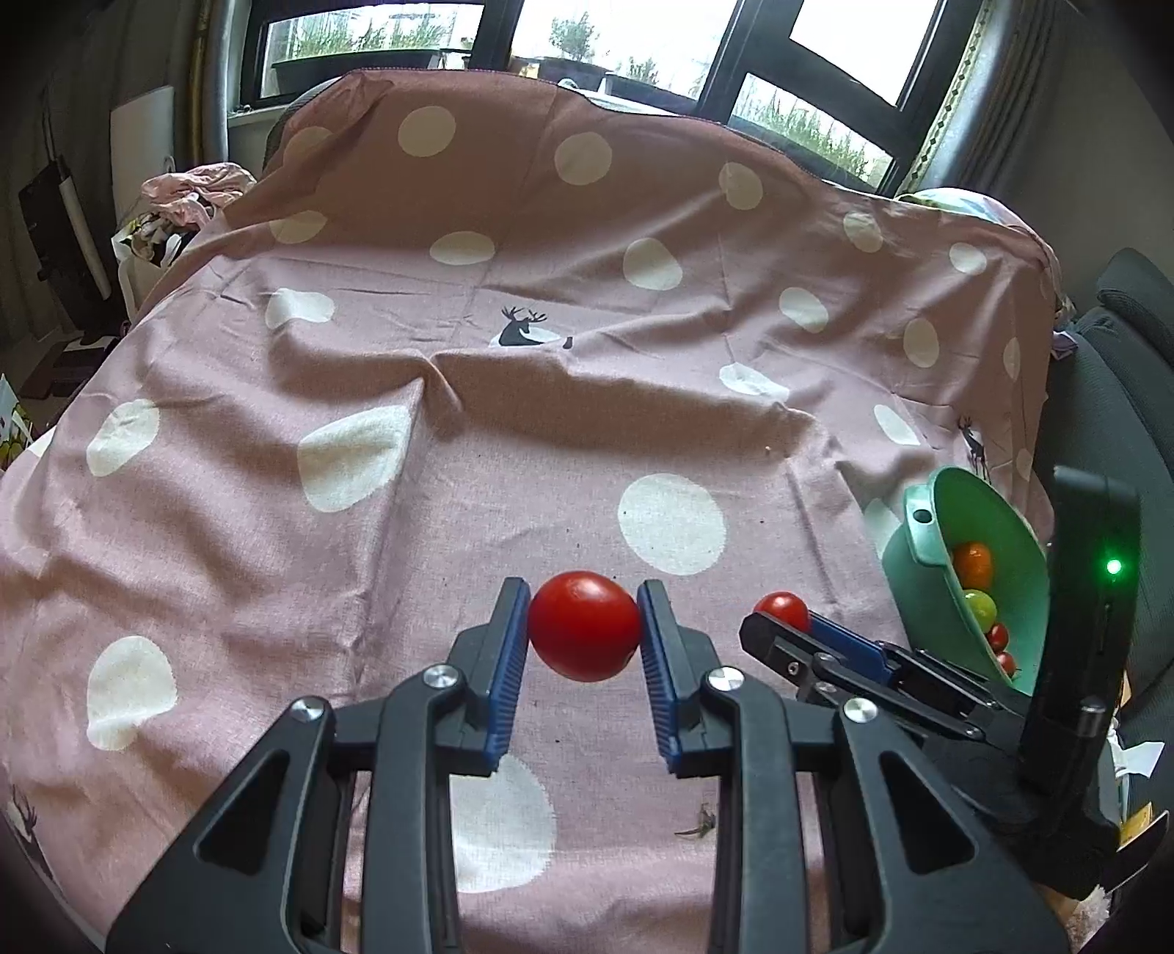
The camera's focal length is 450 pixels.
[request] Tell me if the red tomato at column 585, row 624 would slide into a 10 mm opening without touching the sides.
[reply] No.
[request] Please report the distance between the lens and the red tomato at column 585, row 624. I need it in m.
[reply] 0.103 m.
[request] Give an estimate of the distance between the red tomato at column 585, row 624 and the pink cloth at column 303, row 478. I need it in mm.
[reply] 176 mm.
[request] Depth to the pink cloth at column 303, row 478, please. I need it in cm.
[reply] 19.6 cm.
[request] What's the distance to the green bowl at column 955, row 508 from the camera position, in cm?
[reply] 26.8 cm.
